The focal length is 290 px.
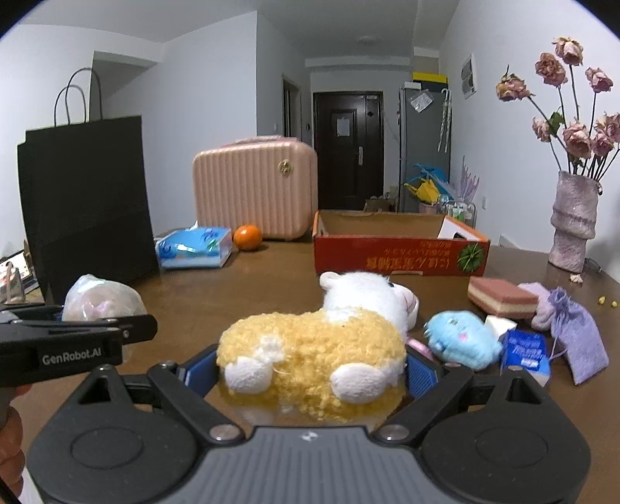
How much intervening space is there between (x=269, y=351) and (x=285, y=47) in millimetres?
4134

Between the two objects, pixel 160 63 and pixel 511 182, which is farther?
pixel 160 63

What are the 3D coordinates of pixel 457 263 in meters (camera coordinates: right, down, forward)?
(0.263, -0.029, 0.475)

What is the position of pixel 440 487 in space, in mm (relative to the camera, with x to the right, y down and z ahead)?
(23, 37, 38)

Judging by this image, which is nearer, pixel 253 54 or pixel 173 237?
pixel 173 237

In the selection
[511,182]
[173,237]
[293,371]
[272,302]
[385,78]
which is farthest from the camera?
[385,78]

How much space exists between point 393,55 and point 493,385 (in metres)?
4.904

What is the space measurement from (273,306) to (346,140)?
469.3cm

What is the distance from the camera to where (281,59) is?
2833mm

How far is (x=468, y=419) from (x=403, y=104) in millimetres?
3261

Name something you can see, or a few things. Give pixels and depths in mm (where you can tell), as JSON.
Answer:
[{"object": "lilac drawstring pouch", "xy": [577, 341]}, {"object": "pink sponge block", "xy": [502, 301], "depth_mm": 304}, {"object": "blue plush", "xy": [461, 339], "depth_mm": 257}]

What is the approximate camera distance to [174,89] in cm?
252.4

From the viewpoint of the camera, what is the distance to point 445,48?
7.116 ft

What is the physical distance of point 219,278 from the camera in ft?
1.624

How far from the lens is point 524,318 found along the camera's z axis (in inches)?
12.09

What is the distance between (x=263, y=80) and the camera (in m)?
2.521

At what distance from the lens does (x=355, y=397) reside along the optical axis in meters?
0.103

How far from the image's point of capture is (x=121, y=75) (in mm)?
2519
